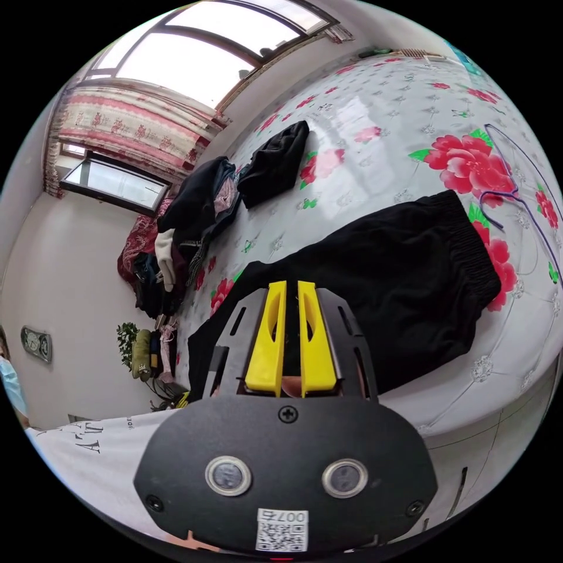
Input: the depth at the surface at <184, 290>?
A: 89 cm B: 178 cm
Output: A: 89 cm
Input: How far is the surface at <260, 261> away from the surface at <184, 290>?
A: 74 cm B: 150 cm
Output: A: 74 cm
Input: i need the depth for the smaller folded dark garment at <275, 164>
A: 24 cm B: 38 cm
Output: B: 38 cm
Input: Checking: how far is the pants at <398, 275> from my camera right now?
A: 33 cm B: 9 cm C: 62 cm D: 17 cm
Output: D: 17 cm
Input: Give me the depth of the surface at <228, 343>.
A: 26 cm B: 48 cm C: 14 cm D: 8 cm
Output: D: 8 cm
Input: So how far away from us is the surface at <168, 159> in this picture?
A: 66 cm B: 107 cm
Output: B: 107 cm
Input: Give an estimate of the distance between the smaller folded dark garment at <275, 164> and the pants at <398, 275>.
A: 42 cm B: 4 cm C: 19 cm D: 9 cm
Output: A: 42 cm
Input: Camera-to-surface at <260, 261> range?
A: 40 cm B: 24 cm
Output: A: 40 cm
